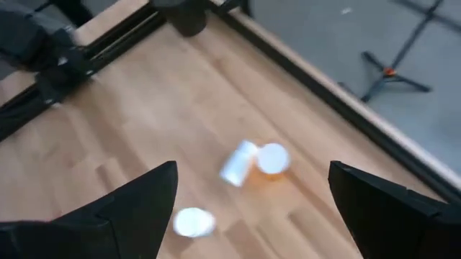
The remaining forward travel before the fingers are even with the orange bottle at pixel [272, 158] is 7.8 inches.
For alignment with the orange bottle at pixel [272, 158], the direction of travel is right.
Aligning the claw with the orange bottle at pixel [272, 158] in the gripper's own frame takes 1.7 inches to the right and 3.9 inches down.
